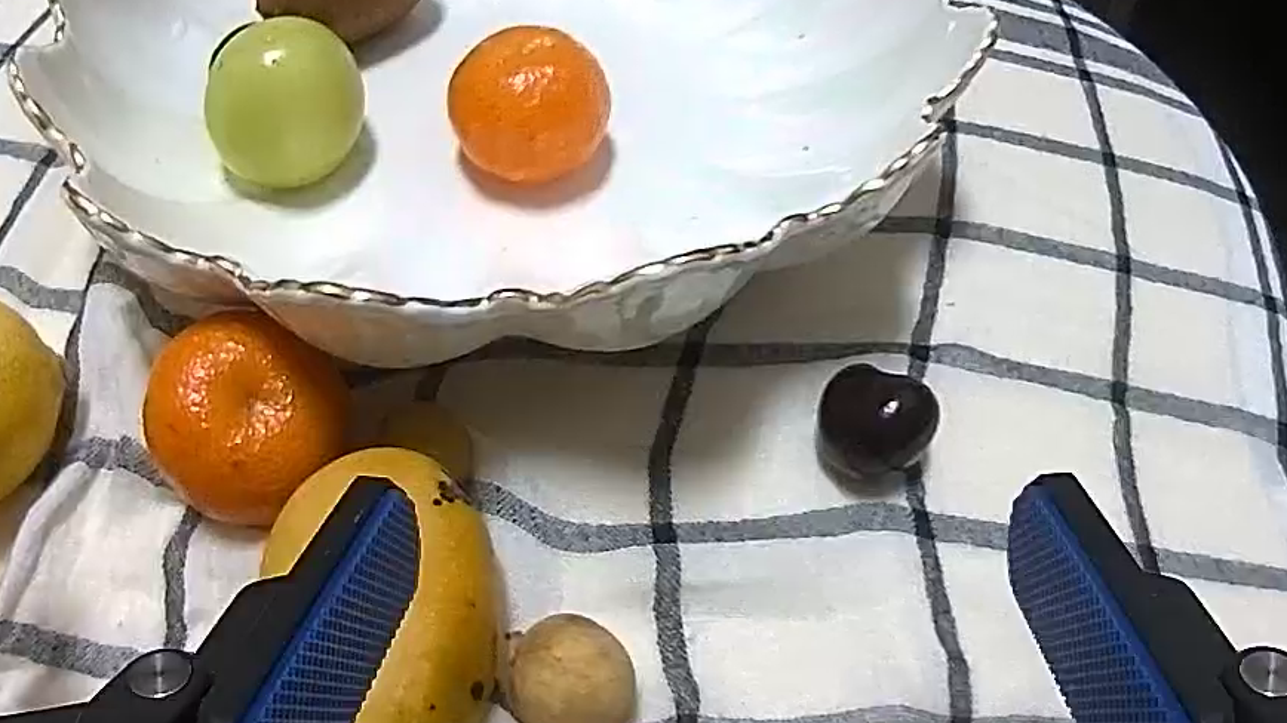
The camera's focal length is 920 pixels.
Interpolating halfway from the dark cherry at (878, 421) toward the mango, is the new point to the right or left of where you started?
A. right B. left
B
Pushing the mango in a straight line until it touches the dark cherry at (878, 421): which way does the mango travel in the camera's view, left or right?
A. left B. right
B
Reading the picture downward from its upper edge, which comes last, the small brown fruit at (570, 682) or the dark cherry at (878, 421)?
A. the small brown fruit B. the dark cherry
A
